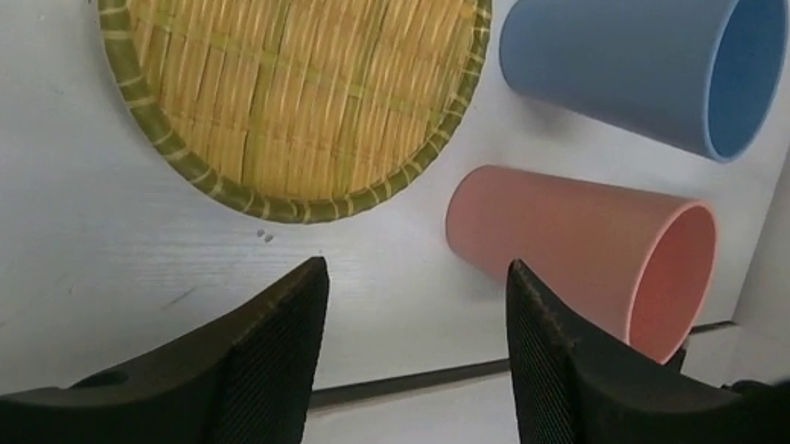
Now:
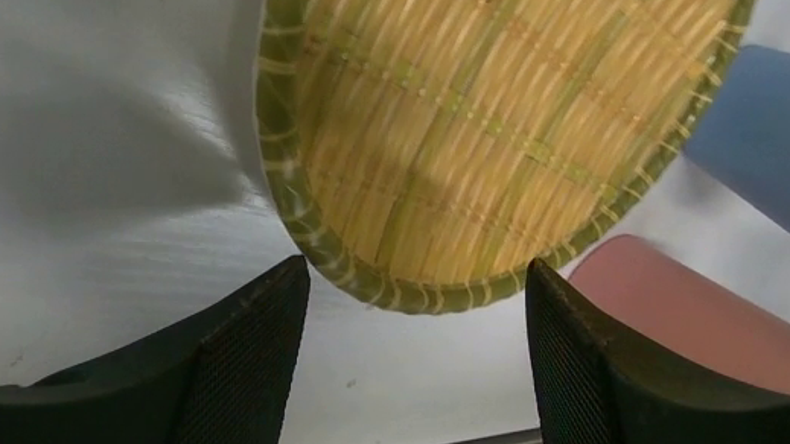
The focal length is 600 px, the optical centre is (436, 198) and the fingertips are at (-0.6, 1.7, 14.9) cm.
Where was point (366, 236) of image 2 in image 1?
[227, 161]
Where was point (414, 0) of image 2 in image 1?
out of view
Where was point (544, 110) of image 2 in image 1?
[352, 59]
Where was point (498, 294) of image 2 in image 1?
[360, 206]
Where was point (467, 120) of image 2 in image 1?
[287, 72]
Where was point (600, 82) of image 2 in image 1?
[392, 33]
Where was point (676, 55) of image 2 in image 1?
[447, 2]
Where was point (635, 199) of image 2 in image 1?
[458, 118]
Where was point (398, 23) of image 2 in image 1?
[203, 5]
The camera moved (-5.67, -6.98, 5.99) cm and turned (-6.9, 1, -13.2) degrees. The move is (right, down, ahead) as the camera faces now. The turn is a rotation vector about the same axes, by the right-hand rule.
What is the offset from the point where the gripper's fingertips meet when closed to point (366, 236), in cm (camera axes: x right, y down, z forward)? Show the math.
In image 1: (227, 161)
Lens distortion: small
With the camera's turn undone = (227, 161) rotated by (6.9, -1, 13.2) degrees = (234, 38)
Parallax in y = 38 - 236 = -198 px
Pixels from centre = 38 - 198 = -160 px
Depth = (focal length * move down - pixels from centre * move ahead) / parallax = (600 * (-6.98) - (-160) * 5.99) / (-198) = (-4188 - (-958.4)) / (-198) = -3229.6 / (-198) = 16.3 cm
Right of the camera = (x - centre x) * depth / focal length = (366 - 436) * 16.3 / 600 = -1.9 cm
Down from the camera = (y - centre y) * depth / focal length = (236 - 198) * 16.3 / 600 = 1.0 cm
Offset = (right, down, depth) - fingertips = (-1.9, 1.0, 16.3) - (-0.6, 1.7, 14.9) = (-1.3, -0.7, 1.4) cm
If I closed now, would that point be between the fingertips? maybe
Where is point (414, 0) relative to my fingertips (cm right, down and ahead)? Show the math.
In image 1: out of view, so can't triangulate
Estimated depth: about 14.0 cm
Right of the camera = (x - centre x) * depth / focal length = (414 - 436) * 14.0 / 600 = -0.5 cm
Down from the camera = (y - centre y) * depth / focal length = (0 - 198) * 14.0 / 600 = -4.6 cm
Offset = (right, down, depth) - fingertips = (-0.5, -4.6, 14.0) - (-0.6, 1.7, 14.9) = (0.1, -6.3, -0.9) cm
If I closed now, would that point be between the fingertips? no
